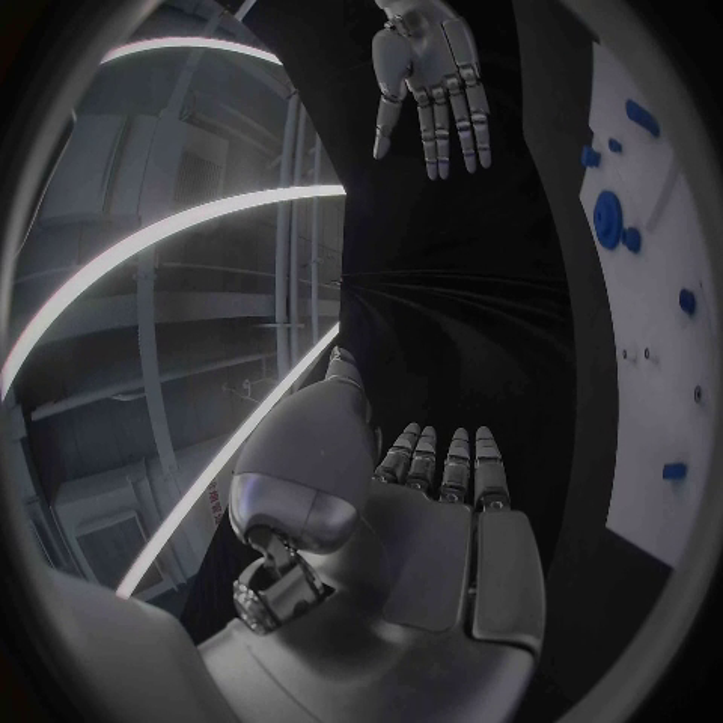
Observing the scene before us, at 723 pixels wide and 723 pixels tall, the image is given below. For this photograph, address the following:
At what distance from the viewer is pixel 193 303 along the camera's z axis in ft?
4.728

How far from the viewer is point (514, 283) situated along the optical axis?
71.5 centimetres

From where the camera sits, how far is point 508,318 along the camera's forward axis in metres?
0.696

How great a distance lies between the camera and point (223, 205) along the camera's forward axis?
1063mm

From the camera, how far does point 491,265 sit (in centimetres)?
77.7

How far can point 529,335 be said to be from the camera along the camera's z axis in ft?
2.094

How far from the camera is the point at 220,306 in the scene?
5.377 feet

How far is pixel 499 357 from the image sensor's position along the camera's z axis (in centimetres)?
67.9
